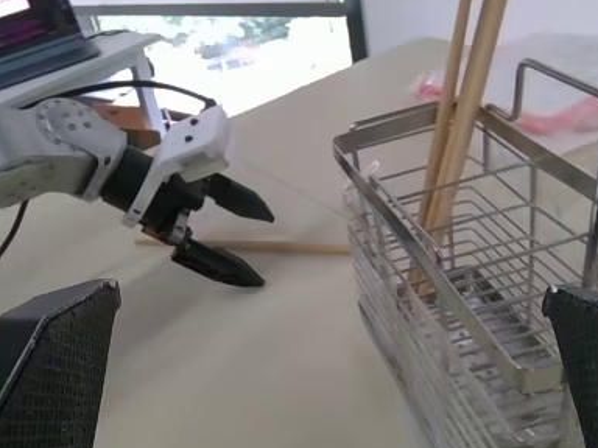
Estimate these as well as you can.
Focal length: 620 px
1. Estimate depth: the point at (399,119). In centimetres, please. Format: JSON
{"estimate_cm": 34.5}
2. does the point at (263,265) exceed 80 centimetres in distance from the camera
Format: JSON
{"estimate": false}
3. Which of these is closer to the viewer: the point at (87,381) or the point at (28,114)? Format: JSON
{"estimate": "point at (87,381)"}
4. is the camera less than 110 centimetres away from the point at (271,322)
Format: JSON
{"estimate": true}
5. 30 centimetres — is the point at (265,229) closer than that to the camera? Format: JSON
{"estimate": false}
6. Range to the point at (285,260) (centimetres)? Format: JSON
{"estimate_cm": 50.6}
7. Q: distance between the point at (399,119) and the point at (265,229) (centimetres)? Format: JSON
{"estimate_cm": 23.3}
